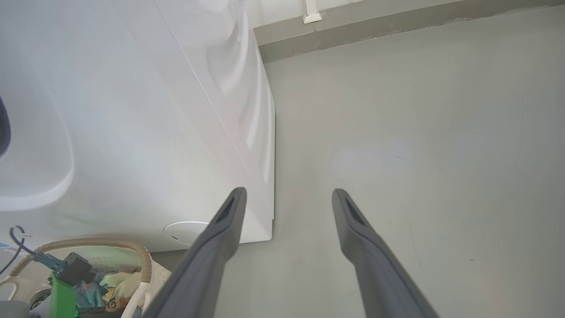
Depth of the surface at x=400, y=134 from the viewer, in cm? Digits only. 52.0
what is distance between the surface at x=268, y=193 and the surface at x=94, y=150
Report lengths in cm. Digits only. 26.1
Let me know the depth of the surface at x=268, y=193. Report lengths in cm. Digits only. 39.3
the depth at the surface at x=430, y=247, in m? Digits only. 0.355
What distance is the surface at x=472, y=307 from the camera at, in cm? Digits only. 29.3
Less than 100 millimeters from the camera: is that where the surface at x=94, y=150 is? no
